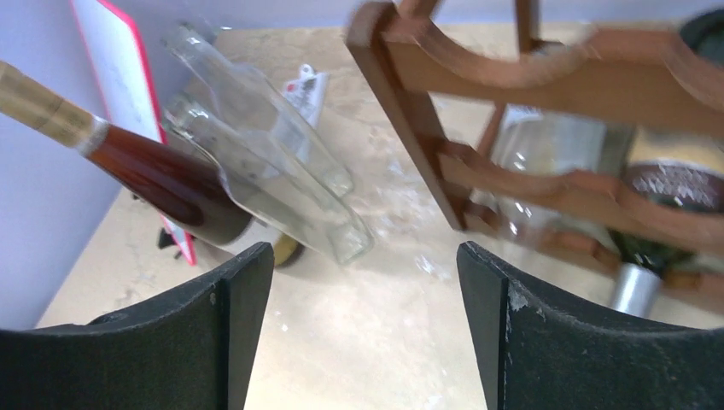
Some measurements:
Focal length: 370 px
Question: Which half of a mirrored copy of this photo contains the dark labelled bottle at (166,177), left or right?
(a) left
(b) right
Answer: b

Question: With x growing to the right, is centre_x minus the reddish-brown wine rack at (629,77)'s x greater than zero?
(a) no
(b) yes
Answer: a

